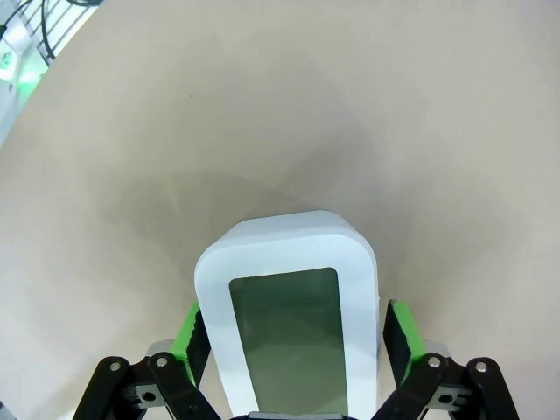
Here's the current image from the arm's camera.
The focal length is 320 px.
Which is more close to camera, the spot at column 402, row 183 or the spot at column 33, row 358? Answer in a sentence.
Looking at the spot at column 402, row 183 and the spot at column 33, row 358, the camera sits closer to the spot at column 402, row 183.
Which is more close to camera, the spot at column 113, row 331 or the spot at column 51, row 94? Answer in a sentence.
Looking at the spot at column 113, row 331 and the spot at column 51, row 94, the camera sits closer to the spot at column 51, row 94.
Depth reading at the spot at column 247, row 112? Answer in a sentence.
The range from the camera to the spot at column 247, row 112 is 144 mm.
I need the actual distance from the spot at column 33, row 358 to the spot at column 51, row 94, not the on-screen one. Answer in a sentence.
The segment joining the spot at column 33, row 358 and the spot at column 51, row 94 has a length of 212 mm.
